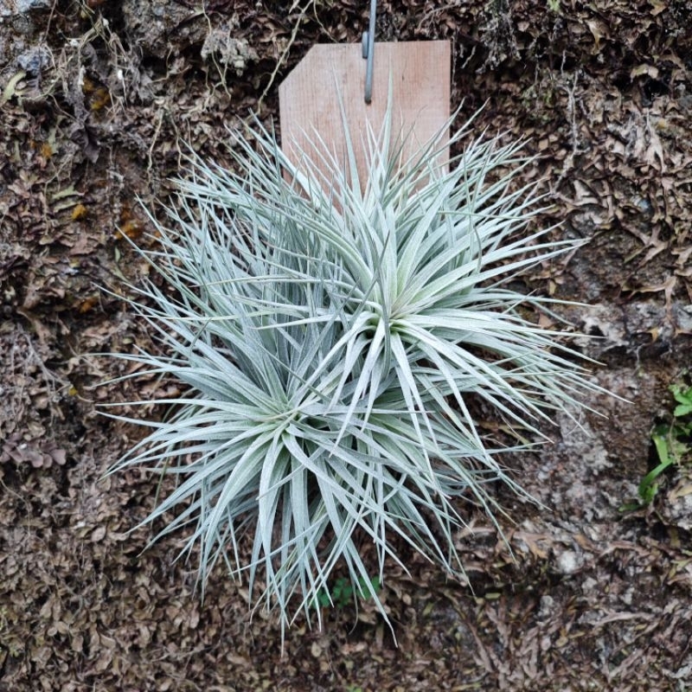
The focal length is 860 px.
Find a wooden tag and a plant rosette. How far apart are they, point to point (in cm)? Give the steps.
Wooden tag: at (349, 82), depth: about 45.8 cm
Plant rosette: at (344, 357), depth: about 39.8 cm
Offset in the image plane: about 14.6 cm
Depth offset = 45.8 - 39.8 = 6.0 cm
Total distance = sqrt(offset in the image plane^2 + depth offset^2) = sqrt(14.6^2 + 6.0^2) = 15.8 cm
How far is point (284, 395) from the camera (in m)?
0.40
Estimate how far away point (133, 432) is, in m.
0.49
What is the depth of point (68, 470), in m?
0.49
